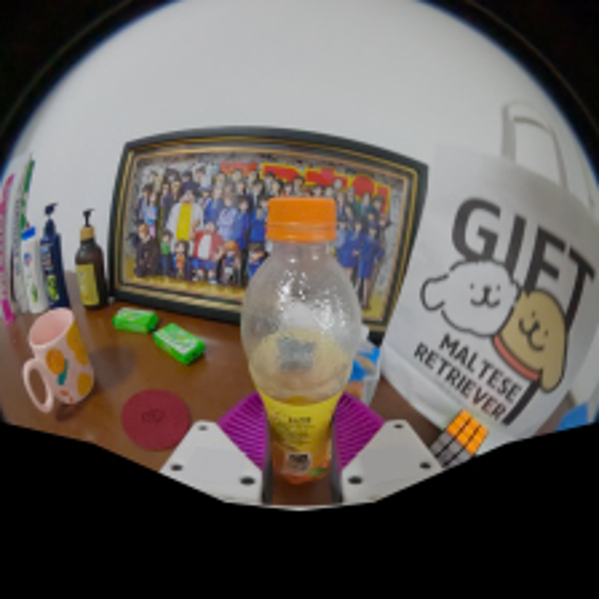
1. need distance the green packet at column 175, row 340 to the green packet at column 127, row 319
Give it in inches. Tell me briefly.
Just about 4.7 in.
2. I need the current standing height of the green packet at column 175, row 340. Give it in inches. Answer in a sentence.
Its top is 1.0 in up.
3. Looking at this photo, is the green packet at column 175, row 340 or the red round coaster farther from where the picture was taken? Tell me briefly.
The green packet, I'd say.
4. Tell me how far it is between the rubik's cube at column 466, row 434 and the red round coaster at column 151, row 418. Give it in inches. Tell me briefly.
14.0 in
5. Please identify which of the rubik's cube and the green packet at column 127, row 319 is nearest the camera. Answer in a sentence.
It looks like the rubik's cube is nearer.
